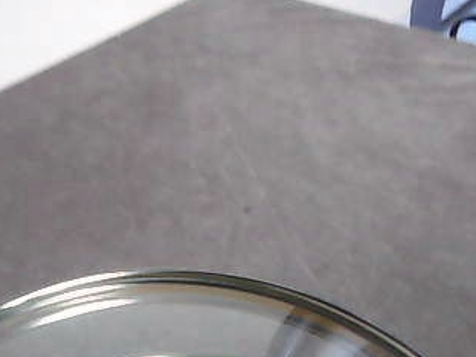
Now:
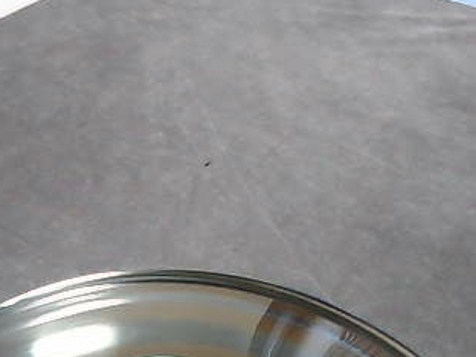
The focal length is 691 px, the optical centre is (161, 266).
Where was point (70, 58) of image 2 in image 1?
[117, 105]
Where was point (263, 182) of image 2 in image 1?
[300, 229]
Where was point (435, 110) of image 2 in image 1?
[472, 159]
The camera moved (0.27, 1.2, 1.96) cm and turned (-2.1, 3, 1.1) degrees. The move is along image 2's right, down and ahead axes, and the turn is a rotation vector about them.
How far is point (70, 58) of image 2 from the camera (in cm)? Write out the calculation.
Match in image 1: (117, 105)
Lens distortion: small
Corrected for the turn = (117, 105) rotated by (2.1, -3, -1.1) degrees = (77, 78)
Disparity in y = 78 − 58 = 20 px
Pixels from centre = 78 − 266 = -188 px
Depth = (focal length × move down − pixels from centre × move ahead) / disparity = (691 × 1.2 − (-188) × 1.96) / 20 = (829.2 − (-368.48)) / 20 = 1197.68 / 20 = 59.9 cm
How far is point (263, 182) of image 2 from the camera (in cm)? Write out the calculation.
Match in image 1: (300, 229)
Lens distortion: small
Corrected for the turn = (300, 229) rotated by (2.1, -3, -1.1) degrees = (262, 202)
Disparity in y = 202 − 182 = 20 px
Pixels from centre = 202 − 266 = -64 px
Depth = (focal length × move down − pixels from centre × move ahead) / disparity = (691 × 1.2 − (-64) × 1.96) / 20 = (829.2 − (-125.44)) / 20 = 954.64 / 20 = 47.7 cm
